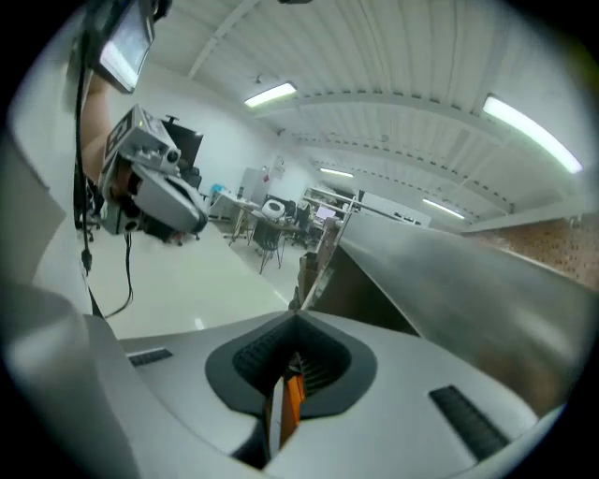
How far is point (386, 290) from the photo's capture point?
12.9cm

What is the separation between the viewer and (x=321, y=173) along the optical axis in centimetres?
407.8

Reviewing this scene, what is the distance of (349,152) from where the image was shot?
2.892 meters

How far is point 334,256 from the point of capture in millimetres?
335

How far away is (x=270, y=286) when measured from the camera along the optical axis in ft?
6.000

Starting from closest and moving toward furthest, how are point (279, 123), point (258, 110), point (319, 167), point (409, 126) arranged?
point (409, 126) → point (258, 110) → point (279, 123) → point (319, 167)

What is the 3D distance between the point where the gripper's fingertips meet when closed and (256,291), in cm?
173.8

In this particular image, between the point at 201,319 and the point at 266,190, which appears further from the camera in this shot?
the point at 266,190

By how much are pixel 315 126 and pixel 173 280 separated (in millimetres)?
3569

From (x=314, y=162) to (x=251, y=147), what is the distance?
201.1cm

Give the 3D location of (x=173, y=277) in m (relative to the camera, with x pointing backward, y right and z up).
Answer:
(-1.255, -1.409, -0.439)

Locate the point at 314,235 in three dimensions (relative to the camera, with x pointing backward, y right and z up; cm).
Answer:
(-374.0, 41.4, 8.8)

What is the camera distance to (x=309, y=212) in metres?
3.445

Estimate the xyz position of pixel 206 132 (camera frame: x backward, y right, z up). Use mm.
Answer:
(-2131, -1849, 2136)

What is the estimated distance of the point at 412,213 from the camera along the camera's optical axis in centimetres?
314.5

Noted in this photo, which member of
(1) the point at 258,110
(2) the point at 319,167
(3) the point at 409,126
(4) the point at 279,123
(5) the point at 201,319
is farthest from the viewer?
(2) the point at 319,167

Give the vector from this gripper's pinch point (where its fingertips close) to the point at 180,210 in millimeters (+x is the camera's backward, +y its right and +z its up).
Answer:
(-11, -113, 82)

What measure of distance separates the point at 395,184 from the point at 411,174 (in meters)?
0.726

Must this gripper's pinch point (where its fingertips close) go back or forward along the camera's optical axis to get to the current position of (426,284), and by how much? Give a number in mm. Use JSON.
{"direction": "back", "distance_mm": 21}

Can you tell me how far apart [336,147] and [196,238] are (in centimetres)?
345.7

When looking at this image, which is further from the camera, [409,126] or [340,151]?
[340,151]

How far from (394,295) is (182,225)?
22.5cm

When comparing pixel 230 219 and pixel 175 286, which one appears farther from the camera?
pixel 230 219

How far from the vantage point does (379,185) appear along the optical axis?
3.370m

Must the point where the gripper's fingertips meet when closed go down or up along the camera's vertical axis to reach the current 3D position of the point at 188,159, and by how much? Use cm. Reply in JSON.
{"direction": "up", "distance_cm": 145.7}

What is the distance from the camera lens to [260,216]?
6.032ft

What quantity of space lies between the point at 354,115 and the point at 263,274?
289.9 cm
